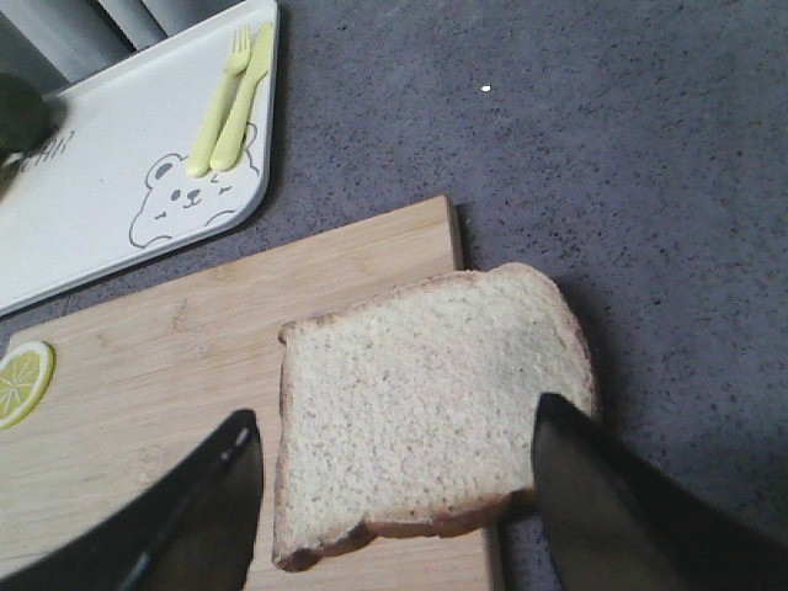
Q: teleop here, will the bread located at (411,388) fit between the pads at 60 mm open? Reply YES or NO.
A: NO.
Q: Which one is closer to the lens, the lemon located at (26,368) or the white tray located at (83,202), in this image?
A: The lemon.
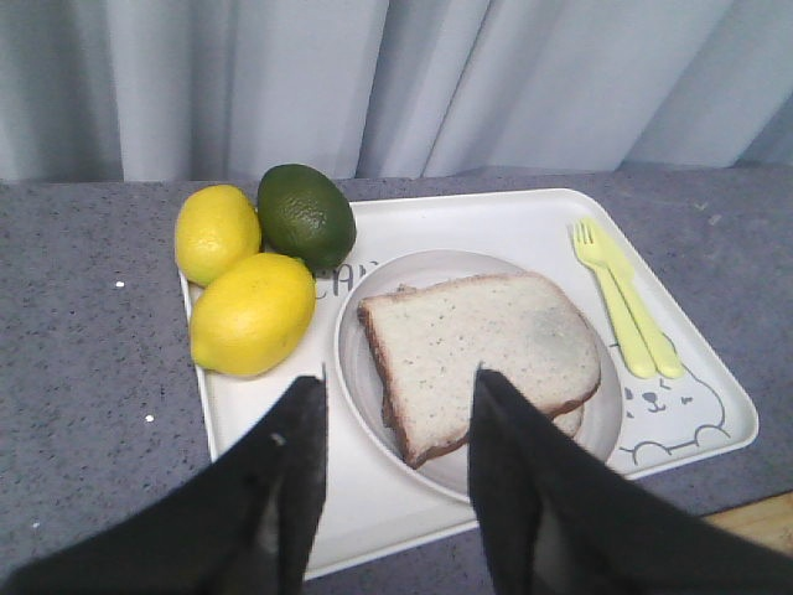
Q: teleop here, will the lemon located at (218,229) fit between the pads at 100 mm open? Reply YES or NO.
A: YES.
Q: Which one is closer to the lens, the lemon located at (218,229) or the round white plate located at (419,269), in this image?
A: The lemon.
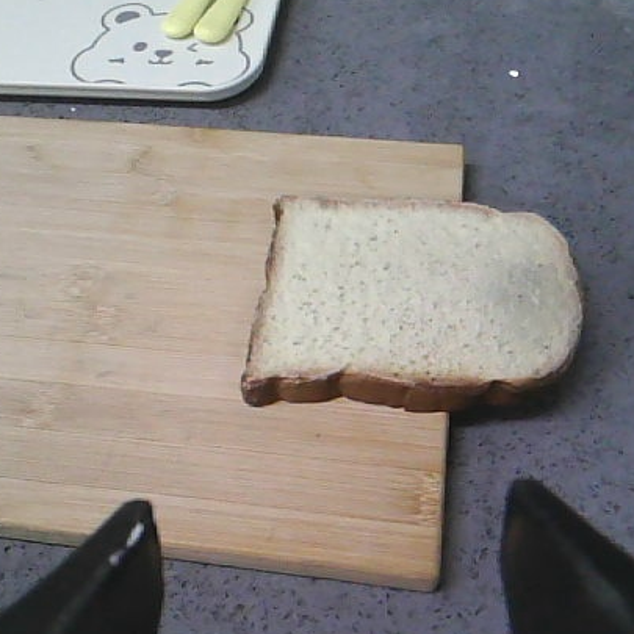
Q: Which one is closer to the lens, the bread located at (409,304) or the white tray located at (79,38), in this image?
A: The bread.
